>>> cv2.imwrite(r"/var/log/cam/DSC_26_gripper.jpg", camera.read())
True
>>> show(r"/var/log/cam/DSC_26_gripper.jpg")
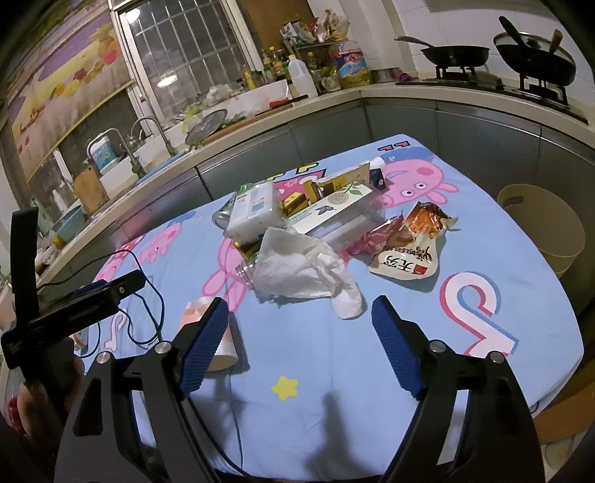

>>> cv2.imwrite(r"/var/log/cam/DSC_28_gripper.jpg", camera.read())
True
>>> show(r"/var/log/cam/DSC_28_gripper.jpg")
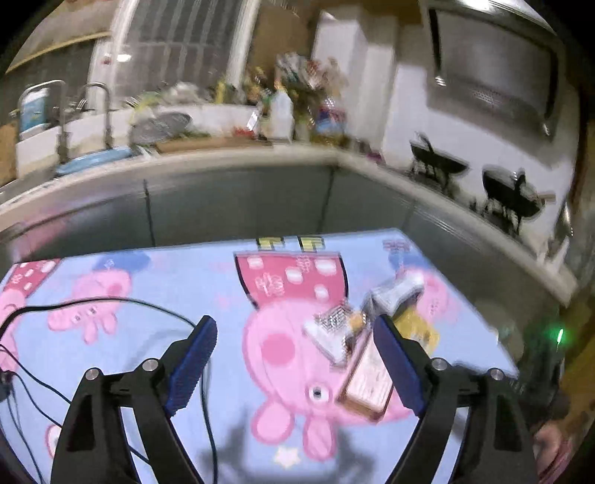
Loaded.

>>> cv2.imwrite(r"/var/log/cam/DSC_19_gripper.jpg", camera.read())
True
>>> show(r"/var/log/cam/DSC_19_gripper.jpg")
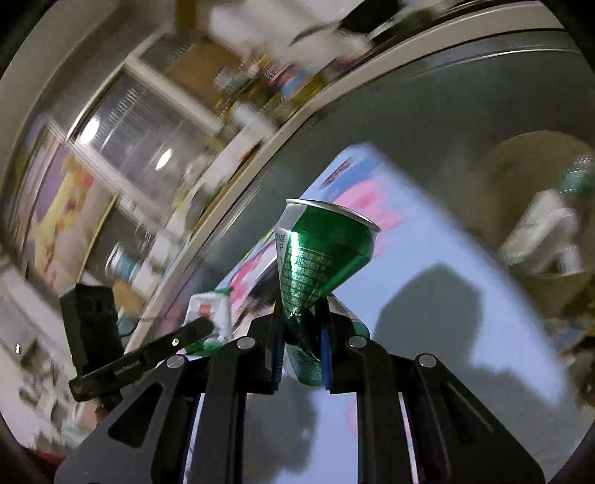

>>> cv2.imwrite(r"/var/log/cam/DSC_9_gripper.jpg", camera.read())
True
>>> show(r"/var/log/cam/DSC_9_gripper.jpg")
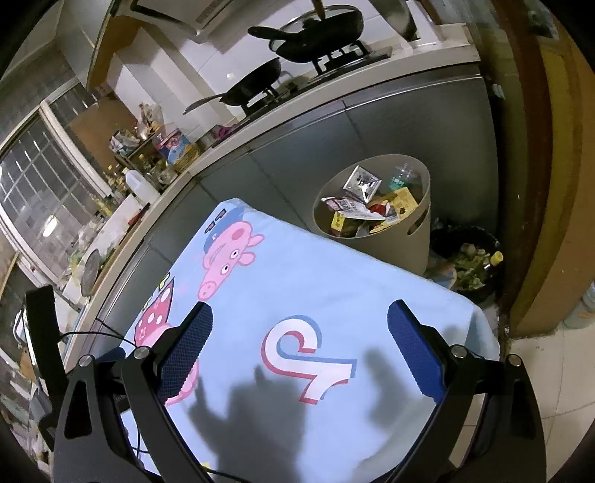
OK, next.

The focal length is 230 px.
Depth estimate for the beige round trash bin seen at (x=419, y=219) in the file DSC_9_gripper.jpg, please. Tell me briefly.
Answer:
Approximately 301 mm.
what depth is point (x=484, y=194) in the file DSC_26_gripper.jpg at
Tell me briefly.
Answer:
About 264 mm from the camera.
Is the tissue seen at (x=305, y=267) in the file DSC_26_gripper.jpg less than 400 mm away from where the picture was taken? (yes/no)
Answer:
Yes.
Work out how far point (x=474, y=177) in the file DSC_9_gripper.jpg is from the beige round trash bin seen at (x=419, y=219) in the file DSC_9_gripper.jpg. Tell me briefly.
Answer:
roughly 386 mm
